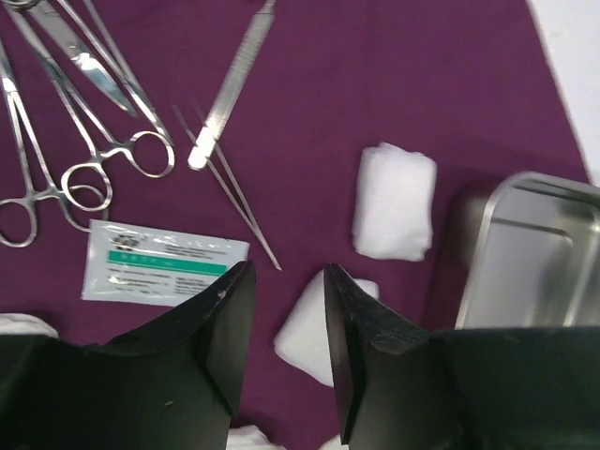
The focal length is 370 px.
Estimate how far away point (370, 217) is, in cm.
23.6
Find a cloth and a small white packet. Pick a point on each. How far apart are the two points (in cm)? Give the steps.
Cloth: at (397, 177), depth ≈ 23.5 cm
Small white packet: at (138, 264), depth ≈ 22.5 cm
Offset in the image plane ≈ 17.1 cm
Depth offset = 23.5 - 22.5 = 1.0 cm
Total distance = sqrt(offset in the image plane^2 + depth offset^2) = sqrt(17.1^2 + 1.0^2) = 17.1 cm
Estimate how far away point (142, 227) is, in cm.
22.4
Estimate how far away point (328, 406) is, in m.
0.269
